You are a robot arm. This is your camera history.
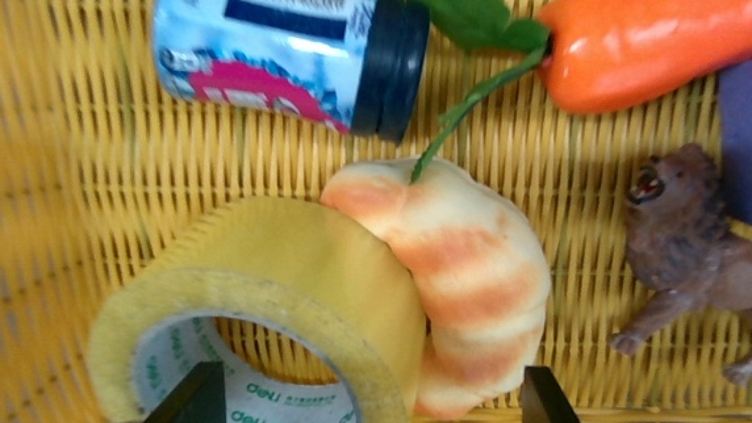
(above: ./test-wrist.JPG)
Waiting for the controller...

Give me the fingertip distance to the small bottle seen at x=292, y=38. It's 0.108 metres.
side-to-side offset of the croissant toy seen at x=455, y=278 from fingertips It comes to 0.026 metres right.
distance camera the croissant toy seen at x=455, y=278 Roughly 0.177 metres.
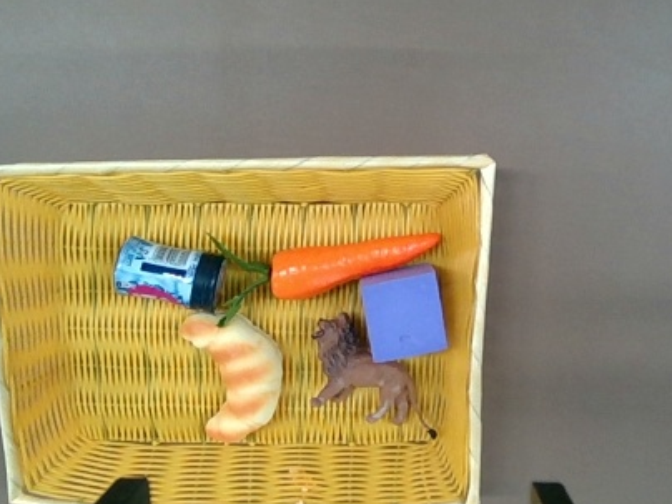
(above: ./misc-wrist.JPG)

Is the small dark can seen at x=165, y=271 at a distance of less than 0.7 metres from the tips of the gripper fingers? yes
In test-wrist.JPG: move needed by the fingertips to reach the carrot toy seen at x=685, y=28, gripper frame The carrot toy seen at x=685, y=28 is 0.099 metres right, 0.112 metres up and 0.010 metres forward.
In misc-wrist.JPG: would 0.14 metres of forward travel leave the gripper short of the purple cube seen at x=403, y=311 yes
